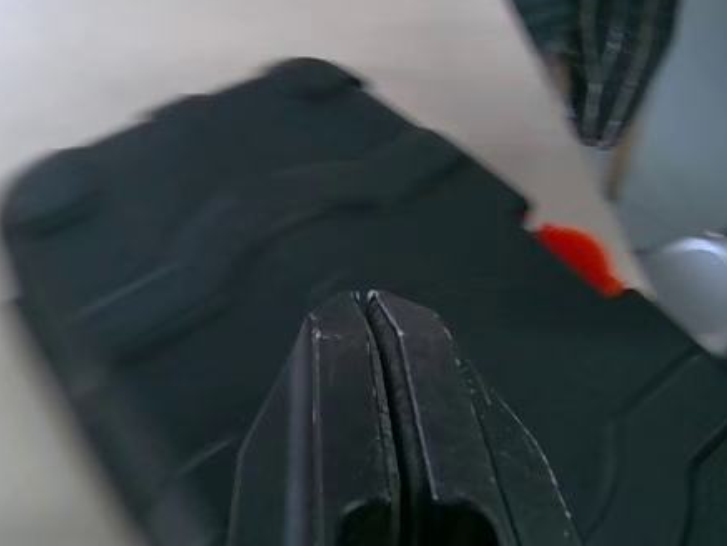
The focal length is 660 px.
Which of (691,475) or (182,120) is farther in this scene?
(182,120)

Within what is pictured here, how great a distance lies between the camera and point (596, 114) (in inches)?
8.02

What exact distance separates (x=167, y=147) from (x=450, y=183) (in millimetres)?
78

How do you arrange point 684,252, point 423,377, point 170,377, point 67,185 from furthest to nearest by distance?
1. point 684,252
2. point 67,185
3. point 170,377
4. point 423,377

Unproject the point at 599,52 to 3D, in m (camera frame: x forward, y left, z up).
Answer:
(0.196, -0.068, 0.064)

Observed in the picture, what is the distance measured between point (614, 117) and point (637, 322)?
0.249ft

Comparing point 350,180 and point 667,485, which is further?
point 350,180

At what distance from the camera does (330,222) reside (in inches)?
6.49

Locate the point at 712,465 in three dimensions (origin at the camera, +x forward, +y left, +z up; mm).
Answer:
(141, -72, -40)

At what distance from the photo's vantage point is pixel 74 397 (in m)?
0.140

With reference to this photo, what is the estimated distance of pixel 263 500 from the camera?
60 mm

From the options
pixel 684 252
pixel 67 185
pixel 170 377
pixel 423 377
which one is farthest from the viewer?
pixel 684 252

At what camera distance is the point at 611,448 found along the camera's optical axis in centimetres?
13.8

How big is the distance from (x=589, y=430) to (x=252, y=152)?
109 mm

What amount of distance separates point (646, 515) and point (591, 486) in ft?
0.038

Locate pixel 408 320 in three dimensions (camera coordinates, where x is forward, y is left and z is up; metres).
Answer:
(0.080, -0.005, -0.006)

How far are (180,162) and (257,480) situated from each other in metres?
0.127

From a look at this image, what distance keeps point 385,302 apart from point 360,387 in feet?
0.064

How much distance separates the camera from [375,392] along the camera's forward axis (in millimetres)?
68

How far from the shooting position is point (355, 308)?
84mm

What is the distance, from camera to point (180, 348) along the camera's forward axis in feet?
0.442

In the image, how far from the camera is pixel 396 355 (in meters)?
0.073
